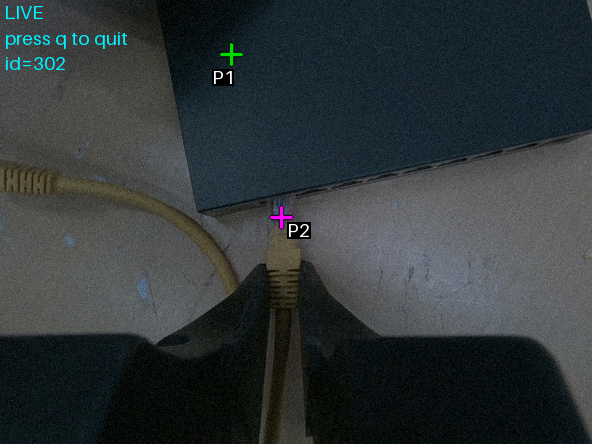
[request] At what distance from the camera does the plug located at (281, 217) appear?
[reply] 13.8 cm
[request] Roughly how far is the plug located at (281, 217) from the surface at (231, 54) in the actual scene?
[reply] 6.2 cm
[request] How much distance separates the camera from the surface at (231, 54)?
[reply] 13.1 cm
